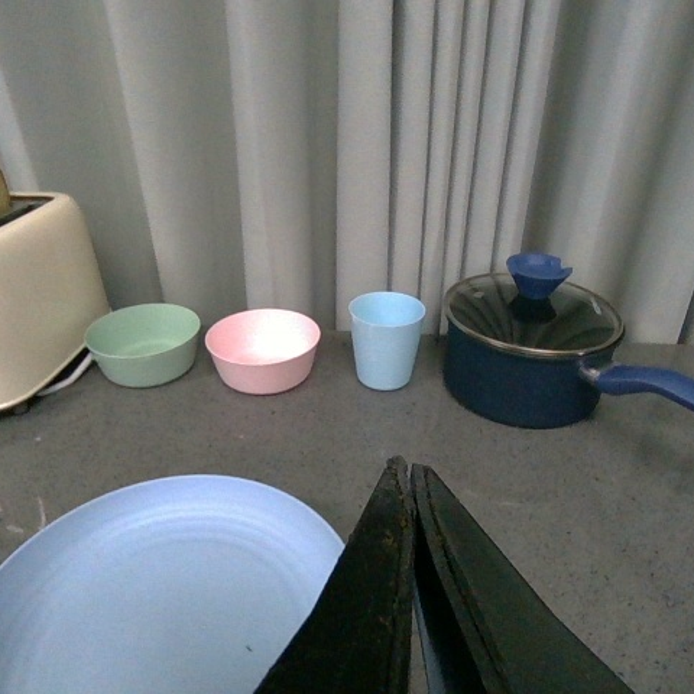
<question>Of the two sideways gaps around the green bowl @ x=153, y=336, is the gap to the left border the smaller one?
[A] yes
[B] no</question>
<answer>A</answer>
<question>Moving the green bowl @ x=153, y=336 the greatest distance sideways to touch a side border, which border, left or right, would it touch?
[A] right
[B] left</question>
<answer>A</answer>
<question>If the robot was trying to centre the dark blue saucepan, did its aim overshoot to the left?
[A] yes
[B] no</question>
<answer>A</answer>
